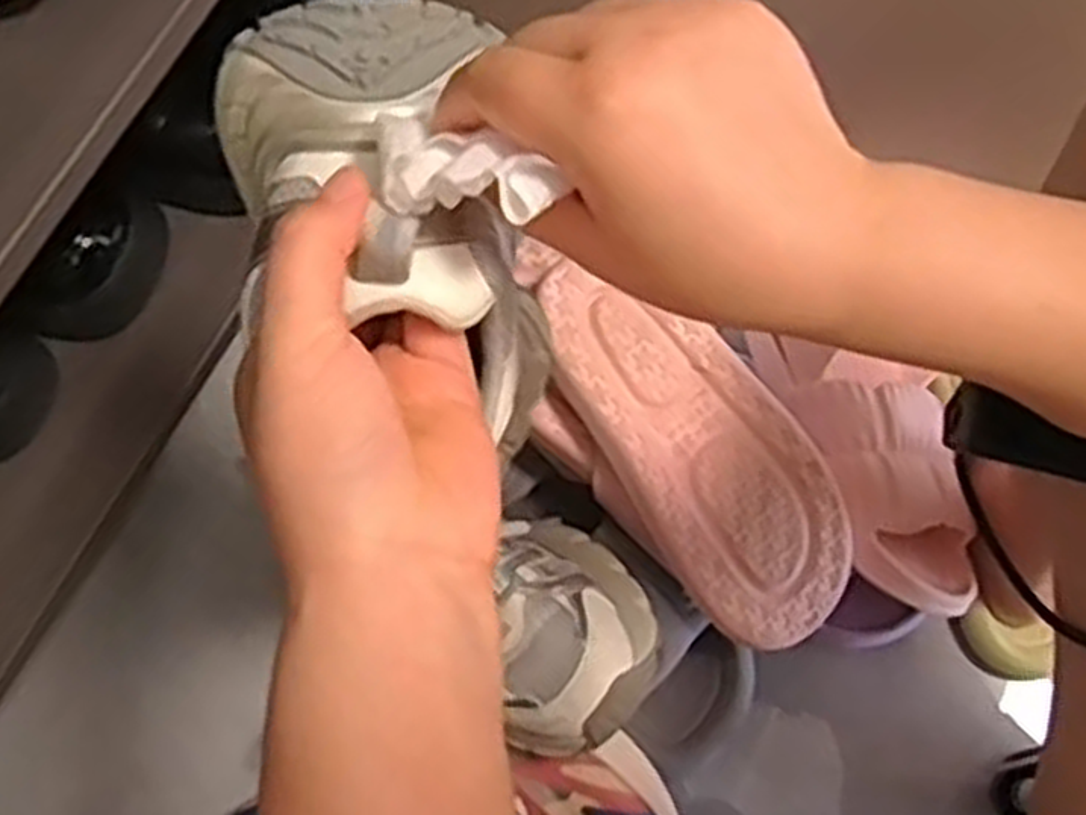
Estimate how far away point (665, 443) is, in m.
0.68
